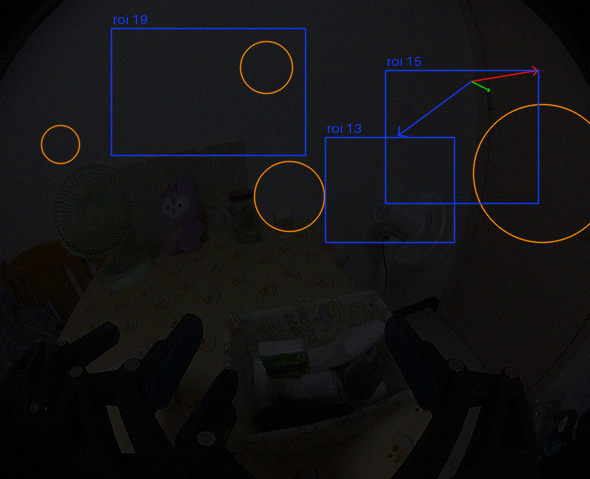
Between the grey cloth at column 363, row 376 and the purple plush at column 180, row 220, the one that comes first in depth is the grey cloth.
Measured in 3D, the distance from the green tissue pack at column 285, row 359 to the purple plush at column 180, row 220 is forty-nine centimetres.
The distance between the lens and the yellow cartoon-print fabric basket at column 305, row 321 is twenty-eight centimetres.
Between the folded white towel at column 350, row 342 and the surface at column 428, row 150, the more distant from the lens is the surface at column 428, row 150.
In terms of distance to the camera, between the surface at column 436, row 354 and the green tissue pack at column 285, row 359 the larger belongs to the green tissue pack at column 285, row 359.
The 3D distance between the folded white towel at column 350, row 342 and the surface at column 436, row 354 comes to fifteen centimetres.
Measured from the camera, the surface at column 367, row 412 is fifteen centimetres away.
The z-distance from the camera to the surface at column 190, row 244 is fifty-nine centimetres.
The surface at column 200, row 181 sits sixty-two centimetres from the camera.
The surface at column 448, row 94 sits sixty-two centimetres from the camera.
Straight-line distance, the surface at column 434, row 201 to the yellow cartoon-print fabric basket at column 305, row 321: sixty-two centimetres.
